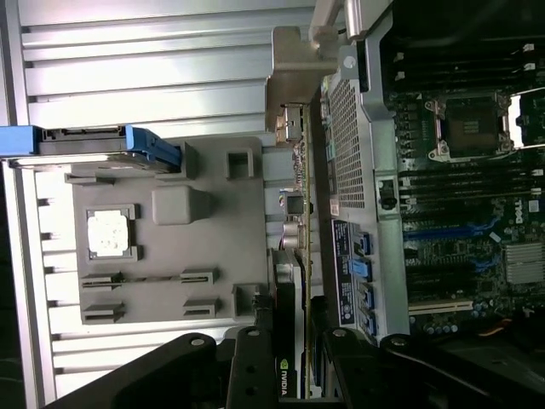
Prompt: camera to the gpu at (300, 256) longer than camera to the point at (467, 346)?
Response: no

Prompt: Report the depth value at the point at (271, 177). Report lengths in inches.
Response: Maybe 15 inches.

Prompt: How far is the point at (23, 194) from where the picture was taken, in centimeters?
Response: Approximately 39 centimeters.

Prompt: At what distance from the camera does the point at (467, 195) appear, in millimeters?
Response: I'd estimate 376 millimeters.

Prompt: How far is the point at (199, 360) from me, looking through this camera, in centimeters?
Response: Somewhere near 9 centimeters.

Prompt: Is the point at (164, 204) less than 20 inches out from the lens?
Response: yes

